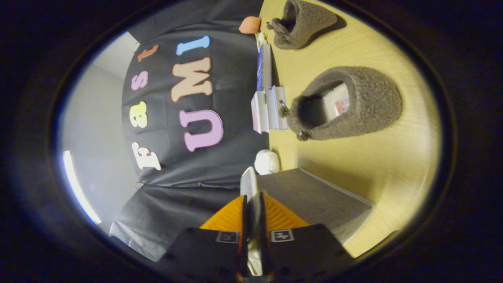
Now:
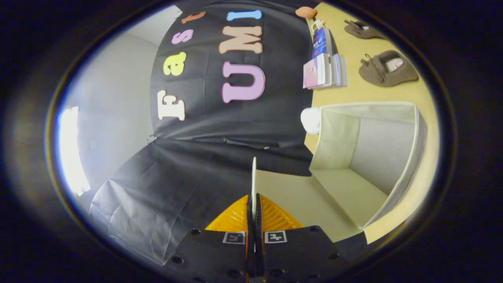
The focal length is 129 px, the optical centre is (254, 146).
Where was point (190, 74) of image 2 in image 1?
[154, 125]
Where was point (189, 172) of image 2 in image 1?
[174, 218]
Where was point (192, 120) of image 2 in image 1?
[168, 168]
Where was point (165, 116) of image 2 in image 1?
[144, 166]
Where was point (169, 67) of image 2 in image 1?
[134, 118]
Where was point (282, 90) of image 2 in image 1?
[239, 130]
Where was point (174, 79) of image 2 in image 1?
[142, 131]
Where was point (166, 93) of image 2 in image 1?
[139, 145]
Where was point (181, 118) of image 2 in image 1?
[158, 168]
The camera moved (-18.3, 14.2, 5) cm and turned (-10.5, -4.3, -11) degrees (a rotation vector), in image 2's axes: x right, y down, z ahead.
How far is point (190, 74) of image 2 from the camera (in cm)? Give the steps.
In image 1: (154, 125)
Lens distortion: too large to triangulate
Depth ≈ 72.5 cm
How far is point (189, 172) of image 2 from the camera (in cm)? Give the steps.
In image 1: (174, 218)
Lens distortion: too large to triangulate
Depth ≈ 66.6 cm
